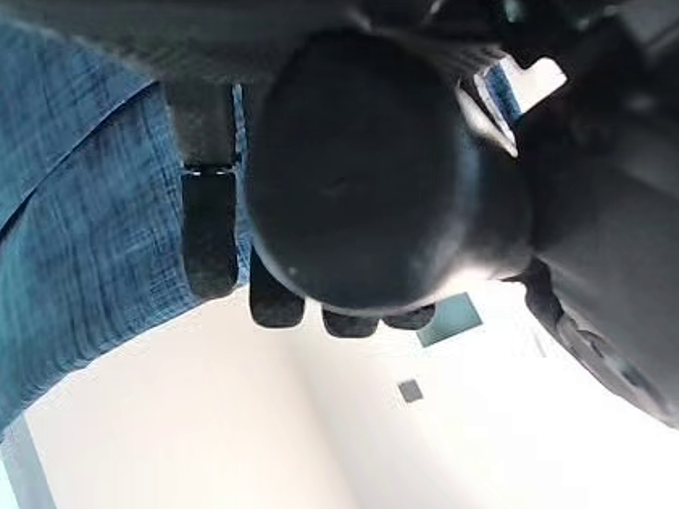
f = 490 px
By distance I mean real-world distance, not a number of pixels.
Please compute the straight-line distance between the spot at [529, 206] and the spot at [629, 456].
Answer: Approximately 1.54 m.
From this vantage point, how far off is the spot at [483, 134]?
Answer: Approximately 0.06 m.
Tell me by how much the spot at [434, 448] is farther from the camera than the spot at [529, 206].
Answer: Approximately 1.63 m.
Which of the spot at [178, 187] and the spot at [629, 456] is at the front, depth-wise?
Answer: The spot at [178, 187].
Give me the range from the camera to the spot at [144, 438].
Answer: Approximately 1.42 m.
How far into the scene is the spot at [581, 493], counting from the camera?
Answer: Approximately 1.39 m.
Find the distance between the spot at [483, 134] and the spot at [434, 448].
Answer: Approximately 1.80 m.
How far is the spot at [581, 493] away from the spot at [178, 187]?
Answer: Approximately 1.55 m.
